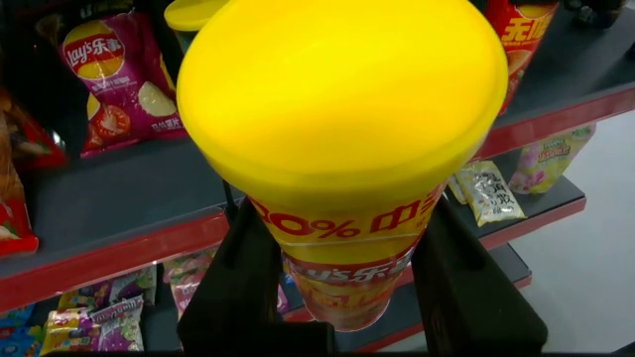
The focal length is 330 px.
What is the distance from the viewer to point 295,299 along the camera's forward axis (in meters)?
0.719

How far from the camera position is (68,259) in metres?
0.362

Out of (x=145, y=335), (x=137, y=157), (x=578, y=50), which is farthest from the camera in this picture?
(x=145, y=335)

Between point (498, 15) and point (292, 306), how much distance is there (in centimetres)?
63.4

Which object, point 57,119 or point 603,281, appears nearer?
point 57,119

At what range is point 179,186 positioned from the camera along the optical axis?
423 millimetres

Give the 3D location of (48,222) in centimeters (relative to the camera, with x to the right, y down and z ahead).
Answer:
(-33.1, 4.6, 39.6)

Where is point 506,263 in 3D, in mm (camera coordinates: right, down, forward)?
(702, 289, 1186)

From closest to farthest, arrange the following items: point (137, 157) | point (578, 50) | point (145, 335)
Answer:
point (137, 157) → point (578, 50) → point (145, 335)

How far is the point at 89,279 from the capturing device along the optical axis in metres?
0.377

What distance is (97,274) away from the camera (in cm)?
37.6

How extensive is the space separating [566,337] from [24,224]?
1.530m

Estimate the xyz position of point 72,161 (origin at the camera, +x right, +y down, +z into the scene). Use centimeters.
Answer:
(-35.7, -3.5, 47.0)

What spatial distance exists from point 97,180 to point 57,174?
0.227 feet

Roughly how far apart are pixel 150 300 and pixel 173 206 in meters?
0.459

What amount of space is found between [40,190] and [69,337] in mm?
441

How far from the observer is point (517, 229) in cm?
85.1

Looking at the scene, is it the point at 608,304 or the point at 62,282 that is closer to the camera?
the point at 62,282

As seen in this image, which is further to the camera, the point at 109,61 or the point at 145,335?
the point at 145,335

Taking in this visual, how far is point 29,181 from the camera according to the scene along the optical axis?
17.54 inches

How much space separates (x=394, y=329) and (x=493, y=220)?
1.596 ft

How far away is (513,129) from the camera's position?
0.453m

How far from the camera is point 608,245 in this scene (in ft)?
4.402
